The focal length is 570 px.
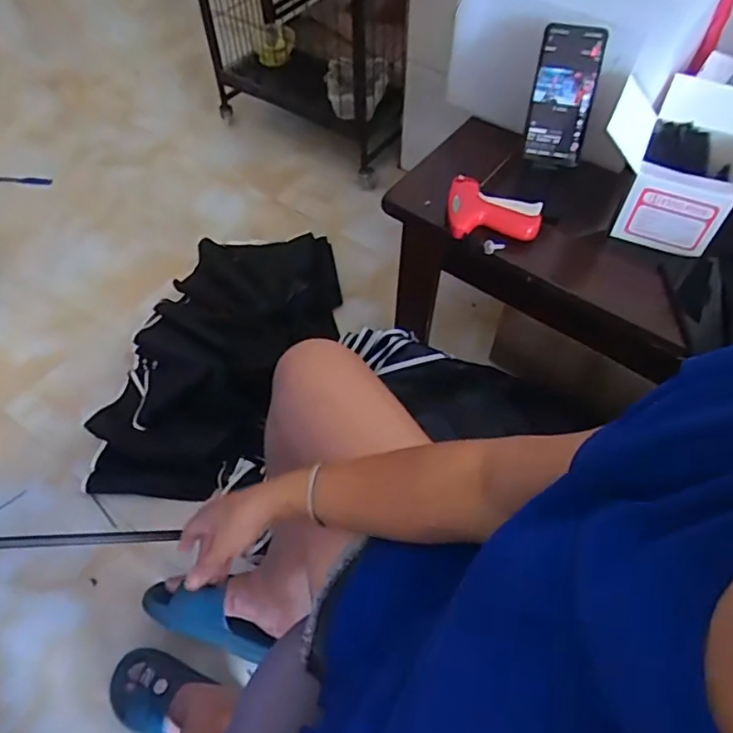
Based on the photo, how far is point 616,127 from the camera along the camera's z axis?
709 mm

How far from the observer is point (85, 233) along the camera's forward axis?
1465 mm

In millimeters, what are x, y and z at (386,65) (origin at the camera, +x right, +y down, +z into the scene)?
(46, -716, 1349)

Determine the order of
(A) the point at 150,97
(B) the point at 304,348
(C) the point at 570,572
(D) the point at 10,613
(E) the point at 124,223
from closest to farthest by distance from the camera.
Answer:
(C) the point at 570,572
(B) the point at 304,348
(D) the point at 10,613
(E) the point at 124,223
(A) the point at 150,97

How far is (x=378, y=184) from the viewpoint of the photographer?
1469 mm

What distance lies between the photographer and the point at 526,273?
702 mm

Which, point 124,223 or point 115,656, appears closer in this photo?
point 115,656

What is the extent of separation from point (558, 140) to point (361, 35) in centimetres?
96.7

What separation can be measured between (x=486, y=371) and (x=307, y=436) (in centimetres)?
42.2

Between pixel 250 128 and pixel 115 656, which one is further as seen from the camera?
pixel 250 128

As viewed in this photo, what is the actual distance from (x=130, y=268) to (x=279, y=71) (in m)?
0.619

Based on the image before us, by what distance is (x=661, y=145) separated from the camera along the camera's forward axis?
2.253ft

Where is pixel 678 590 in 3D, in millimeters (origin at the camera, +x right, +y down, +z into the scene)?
(115, 82, 208)

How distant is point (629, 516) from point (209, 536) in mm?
420

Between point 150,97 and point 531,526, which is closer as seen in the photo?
point 531,526

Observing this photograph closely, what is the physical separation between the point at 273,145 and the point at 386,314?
721mm

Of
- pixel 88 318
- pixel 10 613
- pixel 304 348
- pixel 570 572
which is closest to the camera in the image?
pixel 570 572

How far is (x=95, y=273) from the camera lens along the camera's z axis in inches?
54.09

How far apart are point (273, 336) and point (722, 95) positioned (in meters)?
0.792

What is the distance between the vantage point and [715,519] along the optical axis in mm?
223

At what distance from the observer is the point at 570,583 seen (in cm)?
24.7

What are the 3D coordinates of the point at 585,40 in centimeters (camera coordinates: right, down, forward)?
(25.2, -37.6, 65.4)

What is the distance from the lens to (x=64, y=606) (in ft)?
3.011
